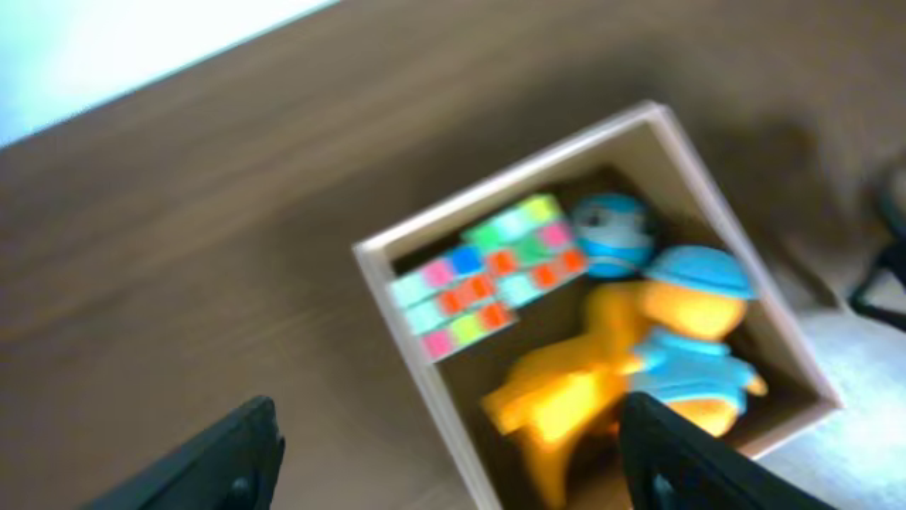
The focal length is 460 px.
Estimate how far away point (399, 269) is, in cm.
31.1
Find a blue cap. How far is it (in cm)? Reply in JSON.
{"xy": [700, 268], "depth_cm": 24.5}
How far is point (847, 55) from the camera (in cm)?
37.6
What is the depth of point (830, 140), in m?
0.364
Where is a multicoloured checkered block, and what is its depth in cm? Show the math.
Location: (524, 241)
Opposite edges: (505, 210), (549, 290)
Size in the image = √((549 − 505)² + (290 − 210)²) = 91 px
True size ≈ 5.8 cm
Distance = focal length × true size / size in the image = 460 × 5.8 / 91 = 29.3 cm
